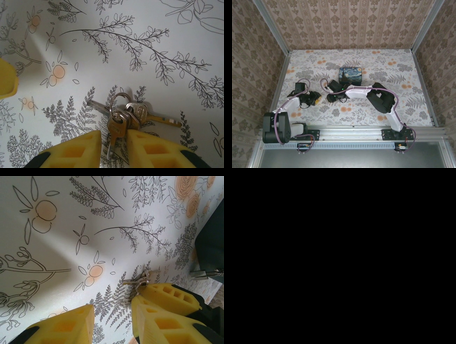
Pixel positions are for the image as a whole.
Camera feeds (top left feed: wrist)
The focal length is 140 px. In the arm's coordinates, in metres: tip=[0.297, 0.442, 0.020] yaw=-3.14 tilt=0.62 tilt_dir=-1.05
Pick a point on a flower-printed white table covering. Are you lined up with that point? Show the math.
Flower-printed white table covering: pixel (168, 31)
Going straight down, the gripper lands at: (114, 135)
Offset right in the picture ≈ 0.037 m
Offset up in the picture ≈ 0.068 m
Picture right, in the arm's axes = (cos(yaw), sin(yaw)) = (cos(-3.14), sin(-3.14)) = (-1.000, -0.002)
Picture up, in the arm's axes = (-sin(yaw), cos(yaw)) = (0.002, -1.000)
Move = offset right × picture right + offset up × picture up = 0.037 × (-1.000, -0.002) + 0.068 × (0.002, -1.000) = (-0.037, -0.068) m
New position = tip + move = (0.297, 0.442) + (-0.037, -0.068) = (0.260, 0.374) m
Distance to move = √((-0.037)² + (-0.068)²) = 0.077 m
Lined up (within 0.02 m)? 0.077 ≥ 0.02, so no
